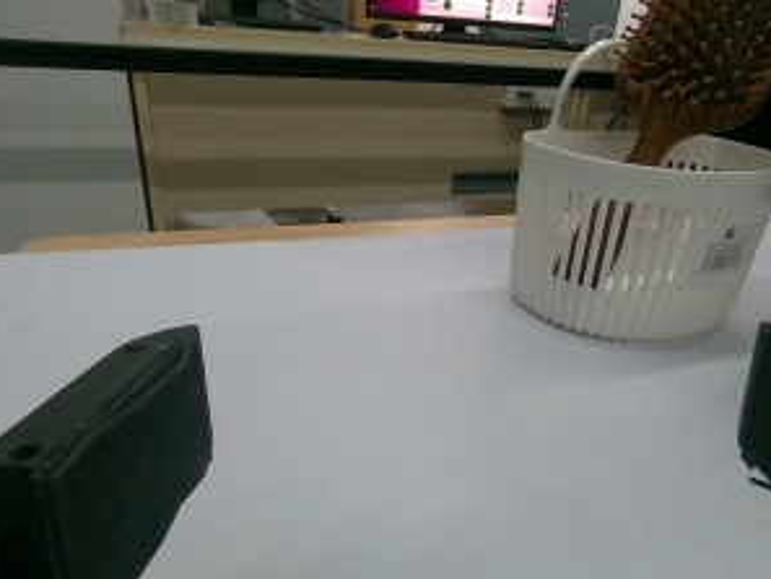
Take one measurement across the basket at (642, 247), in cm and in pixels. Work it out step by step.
True span ≈ 15.1 cm
Edges: (522, 140), (742, 281)
Apparent span = √((742 - 522)² + (281 - 140)²) = 261 px
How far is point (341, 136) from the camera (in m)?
1.44
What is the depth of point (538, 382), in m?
0.28
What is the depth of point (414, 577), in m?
0.18
